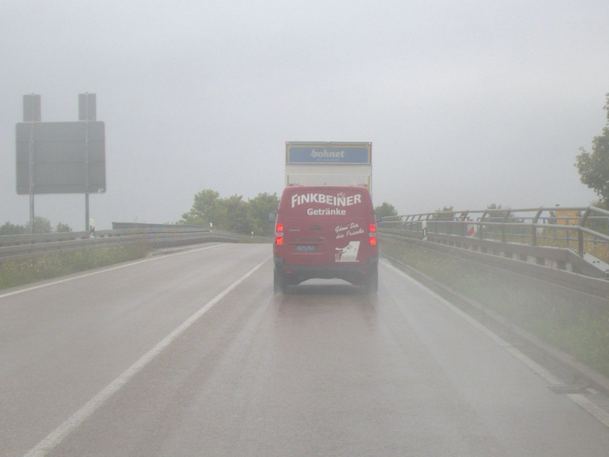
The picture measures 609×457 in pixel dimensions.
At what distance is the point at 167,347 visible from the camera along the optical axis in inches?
650

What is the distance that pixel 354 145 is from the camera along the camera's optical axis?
4573 cm

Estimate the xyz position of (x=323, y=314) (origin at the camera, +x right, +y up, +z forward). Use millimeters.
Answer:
(253, -1176, 21799)

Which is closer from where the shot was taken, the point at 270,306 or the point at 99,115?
the point at 270,306

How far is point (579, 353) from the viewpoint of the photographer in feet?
51.0

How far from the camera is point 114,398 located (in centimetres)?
1235

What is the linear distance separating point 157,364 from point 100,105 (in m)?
39.1

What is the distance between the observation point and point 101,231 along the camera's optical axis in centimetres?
4531

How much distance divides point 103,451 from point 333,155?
36383 millimetres

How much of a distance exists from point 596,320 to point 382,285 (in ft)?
33.2

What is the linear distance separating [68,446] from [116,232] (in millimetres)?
39711

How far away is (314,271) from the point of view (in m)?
26.9

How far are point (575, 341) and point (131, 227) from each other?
37041 millimetres

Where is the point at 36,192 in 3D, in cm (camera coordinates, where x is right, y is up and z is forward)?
(-900, 121, 5340)

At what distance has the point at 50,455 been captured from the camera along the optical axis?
9608 mm

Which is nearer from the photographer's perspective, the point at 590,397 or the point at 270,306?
the point at 590,397

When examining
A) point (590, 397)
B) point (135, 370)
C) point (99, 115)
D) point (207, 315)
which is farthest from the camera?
point (99, 115)

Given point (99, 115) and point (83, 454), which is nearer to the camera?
point (83, 454)

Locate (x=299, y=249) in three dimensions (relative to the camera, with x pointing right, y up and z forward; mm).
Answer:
(-83, -351, 26971)

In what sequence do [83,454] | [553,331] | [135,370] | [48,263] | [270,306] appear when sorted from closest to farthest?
1. [83,454]
2. [135,370]
3. [553,331]
4. [270,306]
5. [48,263]

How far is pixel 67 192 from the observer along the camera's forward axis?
175ft

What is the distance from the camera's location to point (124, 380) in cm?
1368

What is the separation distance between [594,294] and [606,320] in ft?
1.03
